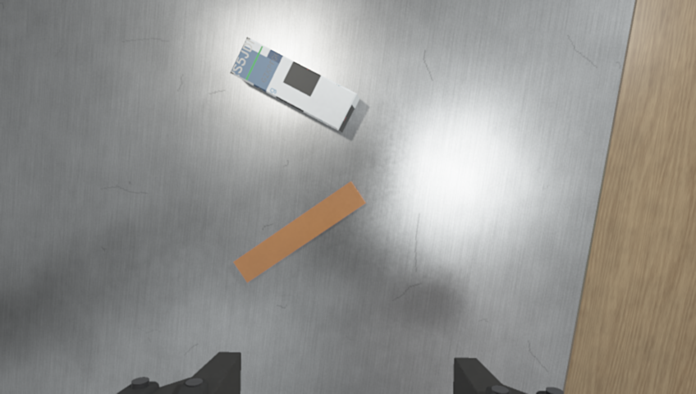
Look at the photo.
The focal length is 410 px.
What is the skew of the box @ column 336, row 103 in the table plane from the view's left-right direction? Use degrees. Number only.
28
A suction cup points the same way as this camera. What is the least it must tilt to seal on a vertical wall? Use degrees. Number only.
82
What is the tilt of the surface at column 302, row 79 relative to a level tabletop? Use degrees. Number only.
0
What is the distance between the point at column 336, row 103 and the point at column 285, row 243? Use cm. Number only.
8
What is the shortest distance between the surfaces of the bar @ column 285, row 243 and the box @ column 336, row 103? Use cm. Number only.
3
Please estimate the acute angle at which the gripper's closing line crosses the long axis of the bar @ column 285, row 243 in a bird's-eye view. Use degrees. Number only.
36
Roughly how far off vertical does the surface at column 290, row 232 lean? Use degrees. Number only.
90
